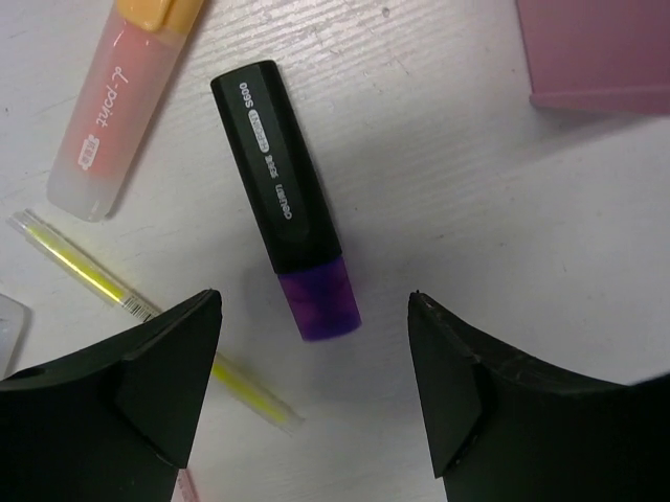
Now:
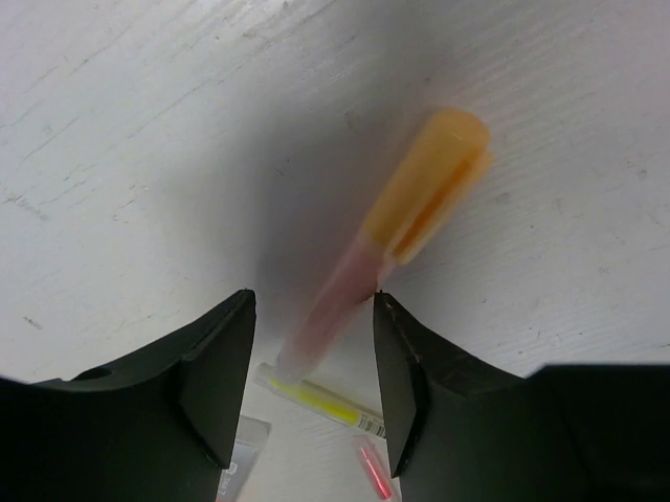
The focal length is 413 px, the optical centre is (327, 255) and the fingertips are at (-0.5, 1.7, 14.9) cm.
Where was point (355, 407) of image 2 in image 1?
[123, 285]
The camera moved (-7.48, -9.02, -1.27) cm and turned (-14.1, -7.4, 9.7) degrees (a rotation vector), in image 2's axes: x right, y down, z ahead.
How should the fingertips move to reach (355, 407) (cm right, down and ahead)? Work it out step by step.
Same point in image 1: (123, 285)
Lens distortion: small
Corrected for the turn = (123, 285) rotated by (14.1, 7.4, -9.7) degrees = (184, 212)
Parallax in y = 212 - 407 = -195 px
Pixels from centre = 212 - 255 = -43 px
Depth = (focal length * move down - pixels from centre * move ahead) / parallax = (413 * (-9.02) - (-43) * (-1.27)) / (-195) = (-3725.26 - 54.61) / (-195) = -3779.87 / (-195) = 19.4 cm
Right of the camera = (x - centre x) * depth / focal length = (355 - 327) * 19.4 / 413 = 1.3 cm
Down from the camera = (y - centre y) * depth / focal length = (407 - 255) * 19.4 / 413 = 7.1 cm
Offset = (right, down, depth) - fingertips = (1.3, 7.1, 19.4) - (-0.5, 1.7, 14.9) = (1.8, 5.4, 4.5) cm
Between the fingers? no
